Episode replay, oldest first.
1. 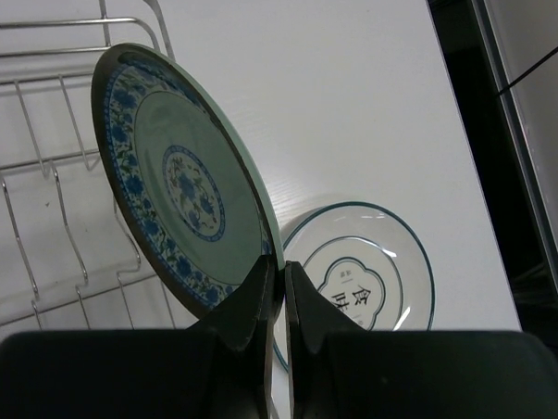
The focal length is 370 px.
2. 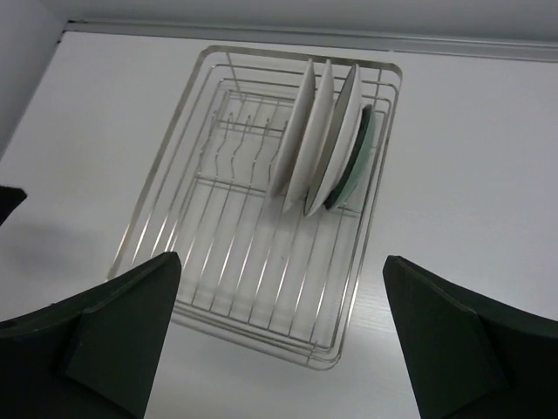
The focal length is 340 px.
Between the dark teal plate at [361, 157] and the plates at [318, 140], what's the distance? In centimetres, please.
I get 5.8 centimetres.
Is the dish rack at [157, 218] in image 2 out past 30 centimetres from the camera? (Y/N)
Y
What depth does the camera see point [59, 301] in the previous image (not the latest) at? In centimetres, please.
Depth: 29.1 centimetres.
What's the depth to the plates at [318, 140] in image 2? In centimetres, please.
The plates at [318, 140] in image 2 sits about 38.1 centimetres away.
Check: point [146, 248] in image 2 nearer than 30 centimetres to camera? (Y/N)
N
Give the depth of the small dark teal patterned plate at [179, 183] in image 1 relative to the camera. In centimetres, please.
Somewhere near 19.2 centimetres.
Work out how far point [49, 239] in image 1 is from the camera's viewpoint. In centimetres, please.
Looks like 29.3 centimetres.
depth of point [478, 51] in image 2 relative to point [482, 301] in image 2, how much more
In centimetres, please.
It's 47.8 centimetres deeper.
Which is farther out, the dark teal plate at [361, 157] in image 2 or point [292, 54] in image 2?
It's point [292, 54] in image 2.
